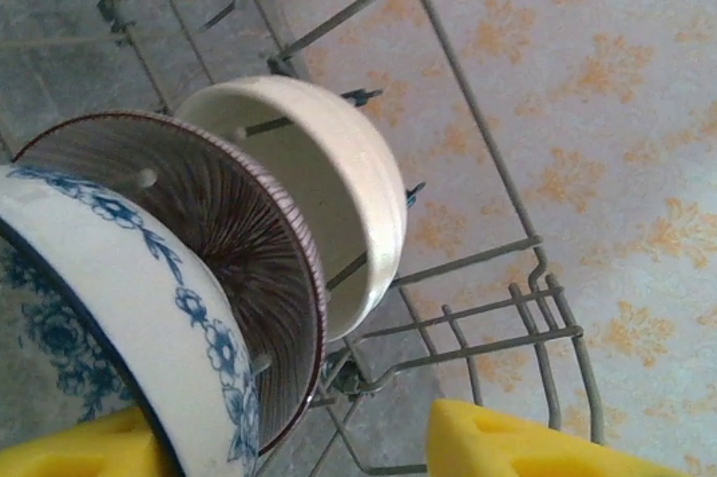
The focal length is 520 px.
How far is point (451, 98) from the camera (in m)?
0.485
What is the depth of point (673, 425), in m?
0.442
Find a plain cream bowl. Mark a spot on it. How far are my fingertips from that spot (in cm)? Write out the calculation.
Where the fingertips would meet: pixel (311, 424), depth ≈ 9.3 cm
Plain cream bowl: pixel (324, 159), depth ≈ 19.3 cm
Forward = object depth - fingertip depth = 19.3 - 9.3 = 10.0 cm
Right of the fingertips ≈ 0.5 cm
Down from the fingertips ≈ -6.0 cm
Straight-line distance = sqrt(forward^2 + right^2 + down^2) = sqrt(10.0^2 + 0.5^2 + (-6.0)^2) = 11.7 cm
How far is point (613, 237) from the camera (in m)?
0.438
